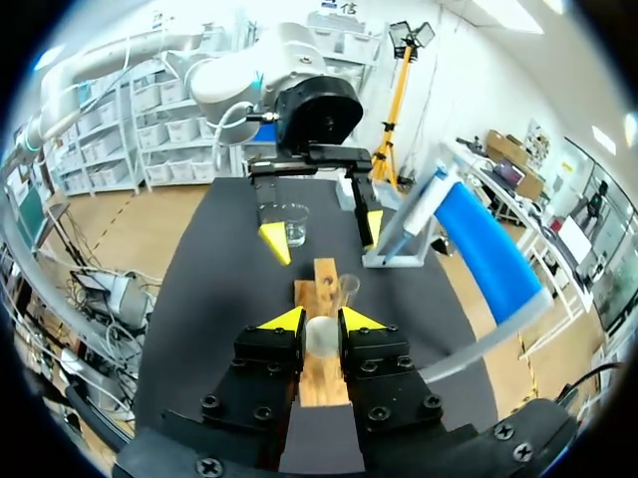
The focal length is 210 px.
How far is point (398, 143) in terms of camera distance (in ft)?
7.555

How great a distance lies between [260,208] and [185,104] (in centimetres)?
200.1

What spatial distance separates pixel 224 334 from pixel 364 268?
12.92 inches

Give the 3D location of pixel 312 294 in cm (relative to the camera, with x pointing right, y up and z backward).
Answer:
(-2.1, -11.6, -38.5)

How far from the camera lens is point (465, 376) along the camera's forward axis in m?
0.275

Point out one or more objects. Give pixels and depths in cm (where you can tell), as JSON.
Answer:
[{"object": "pale stopper", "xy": [322, 337]}, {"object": "tube", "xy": [347, 290], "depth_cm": 19.0}]

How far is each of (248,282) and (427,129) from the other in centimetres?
268.5

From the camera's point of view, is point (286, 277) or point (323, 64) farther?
point (286, 277)

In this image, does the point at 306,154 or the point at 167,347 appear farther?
the point at 167,347

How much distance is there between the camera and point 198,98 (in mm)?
226

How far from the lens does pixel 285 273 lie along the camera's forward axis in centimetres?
43.7

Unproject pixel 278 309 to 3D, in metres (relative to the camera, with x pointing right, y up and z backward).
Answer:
(-0.084, -0.144, -0.371)

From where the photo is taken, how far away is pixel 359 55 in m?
1.258

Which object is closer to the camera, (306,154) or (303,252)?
(306,154)

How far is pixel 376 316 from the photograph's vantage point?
38.3 centimetres

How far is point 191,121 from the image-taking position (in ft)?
4.916

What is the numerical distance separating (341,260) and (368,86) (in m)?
2.002

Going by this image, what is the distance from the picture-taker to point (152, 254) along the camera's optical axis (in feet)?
4.095
